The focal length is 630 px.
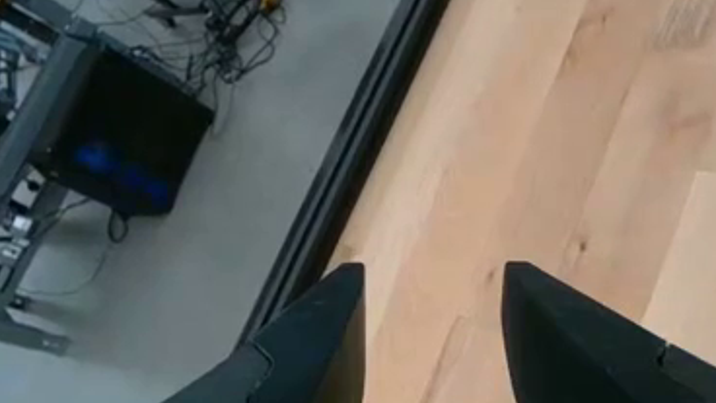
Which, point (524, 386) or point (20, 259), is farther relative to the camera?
point (20, 259)

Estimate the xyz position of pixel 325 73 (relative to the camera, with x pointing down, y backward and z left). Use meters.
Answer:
(-0.438, -2.150, 0.108)

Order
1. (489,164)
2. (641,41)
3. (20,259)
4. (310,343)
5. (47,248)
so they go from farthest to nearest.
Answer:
(47,248) → (20,259) → (489,164) → (641,41) → (310,343)

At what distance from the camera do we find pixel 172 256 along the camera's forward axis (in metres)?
2.339

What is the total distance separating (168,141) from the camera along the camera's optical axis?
7.962 feet

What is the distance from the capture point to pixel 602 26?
0.352 m

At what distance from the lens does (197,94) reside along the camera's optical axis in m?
2.646

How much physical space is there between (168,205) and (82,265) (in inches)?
26.11

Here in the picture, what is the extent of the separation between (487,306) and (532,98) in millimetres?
125

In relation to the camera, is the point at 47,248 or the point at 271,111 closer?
the point at 271,111

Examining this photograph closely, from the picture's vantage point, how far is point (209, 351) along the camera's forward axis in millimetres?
1963

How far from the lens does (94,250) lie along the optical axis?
110.54 inches

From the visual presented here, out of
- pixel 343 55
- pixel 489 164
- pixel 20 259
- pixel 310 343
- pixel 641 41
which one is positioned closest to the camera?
pixel 310 343

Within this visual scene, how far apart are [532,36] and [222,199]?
1.975 m

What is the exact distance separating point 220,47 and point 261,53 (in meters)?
0.275

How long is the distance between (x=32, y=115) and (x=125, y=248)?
691 millimetres

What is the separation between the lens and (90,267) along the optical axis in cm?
276.4

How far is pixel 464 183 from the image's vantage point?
37.2cm

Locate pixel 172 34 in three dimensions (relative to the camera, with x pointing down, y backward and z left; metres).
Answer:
(-0.813, -3.068, 0.900)

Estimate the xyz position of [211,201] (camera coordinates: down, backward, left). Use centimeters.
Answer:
(-0.1, -231.2, 53.3)

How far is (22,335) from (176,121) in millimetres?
1050

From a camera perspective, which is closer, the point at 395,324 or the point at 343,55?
the point at 395,324

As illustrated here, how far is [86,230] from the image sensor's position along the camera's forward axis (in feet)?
9.611
